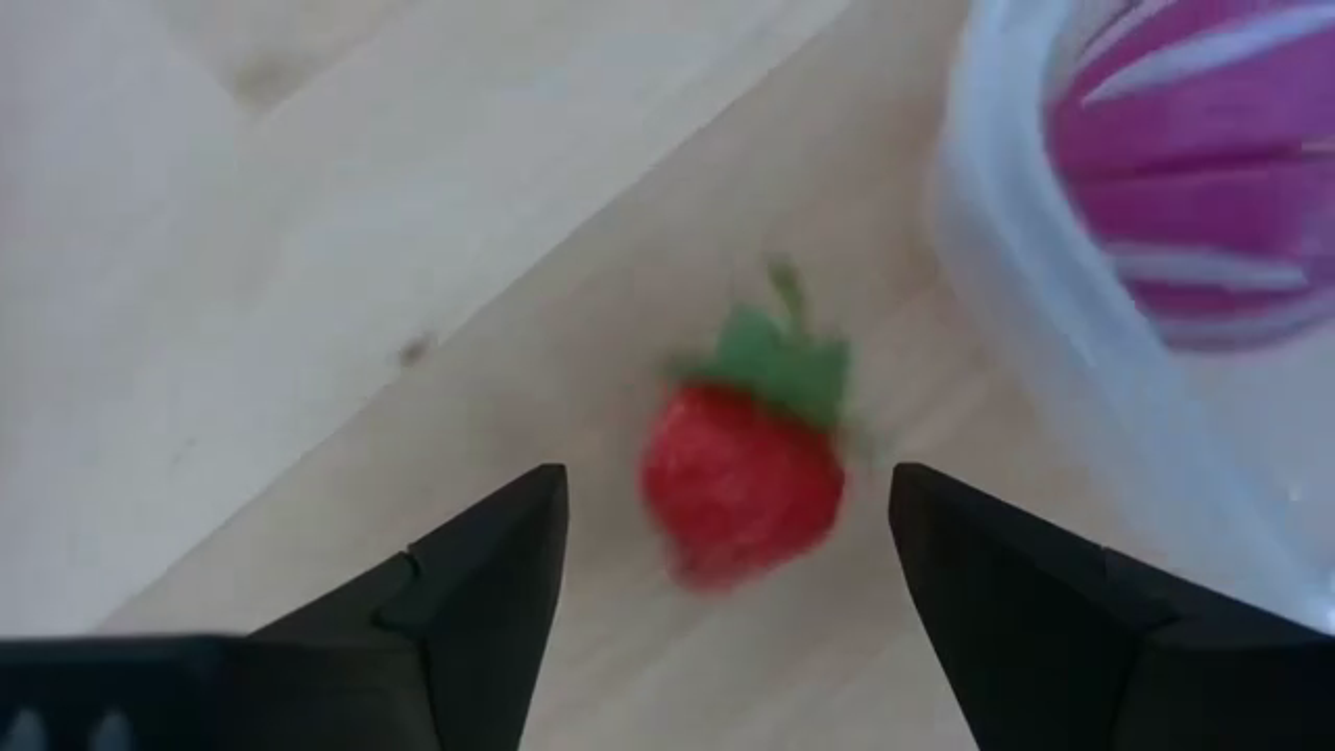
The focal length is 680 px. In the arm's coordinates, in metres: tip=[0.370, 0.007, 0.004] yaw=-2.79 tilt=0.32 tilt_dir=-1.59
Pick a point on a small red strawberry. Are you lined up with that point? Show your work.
Small red strawberry: at (745, 478)
Spot straight below the gripper: (735, 500)
Error right in the image: about -0.001 m
Error up in the image: about 0.006 m
Image right, in the arm's axes = (cos(yaw), sin(yaw)) = (cos(-2.79), sin(-2.79)) = (-0.939, -0.344)
Image up, in the arm's axes = (-sin(yaw), cos(yaw)) = (0.344, -0.939)
Move = error right * image right + error up * image up = -0.001 * (-0.939, -0.344) + 0.006 * (0.344, -0.939) = (0.003, -0.005) m
Target = tip + move = (0.370, 0.007) + (0.003, -0.005) = (0.373, 0.002) m
Length of the move = sqrt(0.003^2 + (-0.005)^2) = 0.006 m
Lined up (within 0.02 m)? 0.006 < 0.02, so yes
